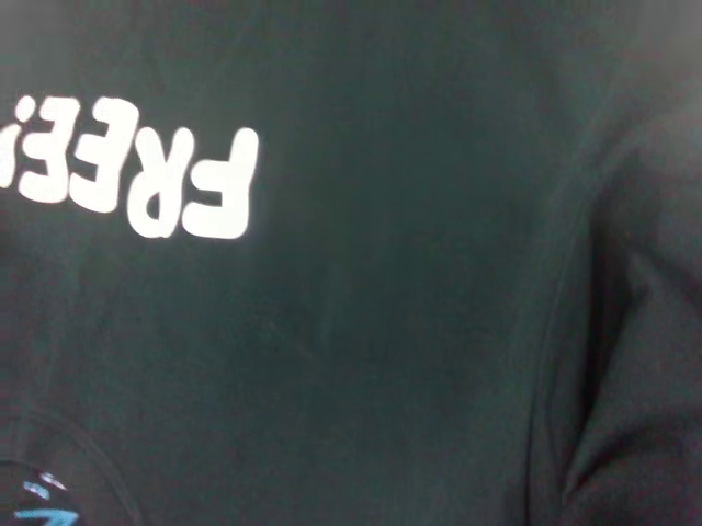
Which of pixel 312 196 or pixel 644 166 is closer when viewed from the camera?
pixel 644 166

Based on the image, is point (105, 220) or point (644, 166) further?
point (105, 220)

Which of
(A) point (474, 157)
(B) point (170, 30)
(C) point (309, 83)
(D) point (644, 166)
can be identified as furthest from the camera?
(B) point (170, 30)

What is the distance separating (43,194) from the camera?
1.118ft

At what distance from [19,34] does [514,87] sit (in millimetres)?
286

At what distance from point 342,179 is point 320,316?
54mm

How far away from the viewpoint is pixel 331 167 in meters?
0.26

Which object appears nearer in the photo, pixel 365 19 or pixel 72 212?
pixel 365 19

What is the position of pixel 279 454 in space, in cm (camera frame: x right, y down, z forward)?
(-3.0, 7.2, 25.4)

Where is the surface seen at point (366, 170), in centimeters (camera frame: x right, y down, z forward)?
(0.3, -3.6, 25.2)

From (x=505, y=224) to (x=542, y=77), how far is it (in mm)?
51

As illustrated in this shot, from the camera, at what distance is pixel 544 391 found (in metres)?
0.20

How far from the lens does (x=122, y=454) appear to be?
29.3 centimetres

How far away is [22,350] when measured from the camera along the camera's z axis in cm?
33.4

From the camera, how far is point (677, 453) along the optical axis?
189 millimetres

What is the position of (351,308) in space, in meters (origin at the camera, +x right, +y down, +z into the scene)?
(-0.002, 0.016, 0.247)

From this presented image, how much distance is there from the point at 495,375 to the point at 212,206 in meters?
0.14

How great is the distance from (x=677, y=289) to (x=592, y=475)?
6.0 cm

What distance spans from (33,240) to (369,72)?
0.650 ft

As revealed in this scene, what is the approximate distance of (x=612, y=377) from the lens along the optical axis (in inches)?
7.87

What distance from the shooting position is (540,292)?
204 mm

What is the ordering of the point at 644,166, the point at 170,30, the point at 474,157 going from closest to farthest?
1. the point at 644,166
2. the point at 474,157
3. the point at 170,30

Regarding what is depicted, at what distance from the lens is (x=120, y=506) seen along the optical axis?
289 millimetres
